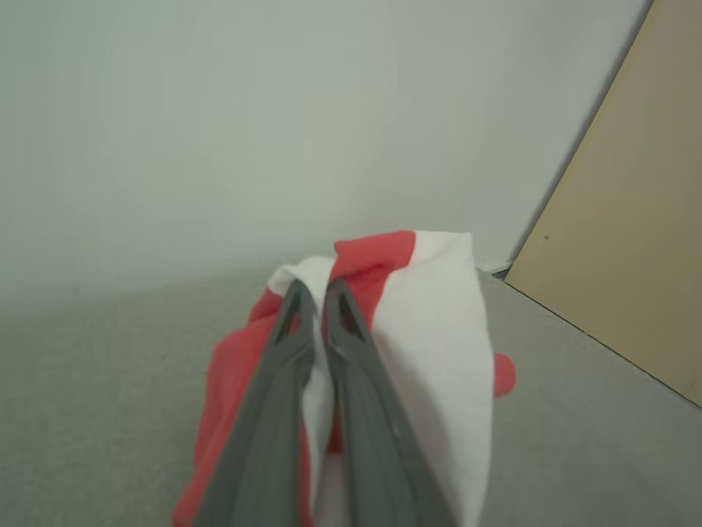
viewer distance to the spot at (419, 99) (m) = 0.620
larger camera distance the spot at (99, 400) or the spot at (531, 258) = spot at (531, 258)
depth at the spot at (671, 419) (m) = 0.373
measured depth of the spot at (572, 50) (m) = 0.768
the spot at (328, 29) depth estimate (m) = 0.453
